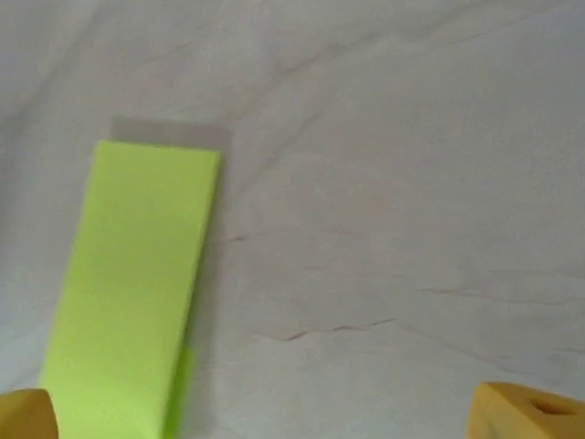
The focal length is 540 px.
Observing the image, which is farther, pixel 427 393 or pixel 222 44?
pixel 222 44

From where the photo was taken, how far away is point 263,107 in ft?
0.853

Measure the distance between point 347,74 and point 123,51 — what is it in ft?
0.501

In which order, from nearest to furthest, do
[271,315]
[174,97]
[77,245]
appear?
[271,315] < [174,97] < [77,245]

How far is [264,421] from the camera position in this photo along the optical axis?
245mm

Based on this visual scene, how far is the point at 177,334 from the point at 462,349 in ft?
0.467

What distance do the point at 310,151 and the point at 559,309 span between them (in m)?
0.117

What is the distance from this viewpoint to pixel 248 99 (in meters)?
0.265

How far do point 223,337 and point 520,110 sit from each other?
0.534ft

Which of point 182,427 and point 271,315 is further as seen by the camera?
point 182,427

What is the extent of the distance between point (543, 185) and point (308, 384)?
0.406 feet

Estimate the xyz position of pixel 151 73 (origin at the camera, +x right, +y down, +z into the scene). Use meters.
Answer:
(-0.081, -0.084, 0.302)

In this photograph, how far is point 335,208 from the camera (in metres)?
0.235

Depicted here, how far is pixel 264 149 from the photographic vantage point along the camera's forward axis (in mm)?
257

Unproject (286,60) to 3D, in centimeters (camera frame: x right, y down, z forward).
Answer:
(-0.3, -7.5, 25.5)

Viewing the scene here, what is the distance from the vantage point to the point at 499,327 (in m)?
0.199

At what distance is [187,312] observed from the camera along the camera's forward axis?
0.273m

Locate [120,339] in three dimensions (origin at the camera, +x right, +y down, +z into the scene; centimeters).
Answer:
(-9.6, 6.8, 29.5)

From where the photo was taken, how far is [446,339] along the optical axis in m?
0.208

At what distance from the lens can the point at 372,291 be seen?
0.735 ft

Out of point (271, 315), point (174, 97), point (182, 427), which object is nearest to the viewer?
point (271, 315)

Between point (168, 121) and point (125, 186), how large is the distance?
0.156 ft
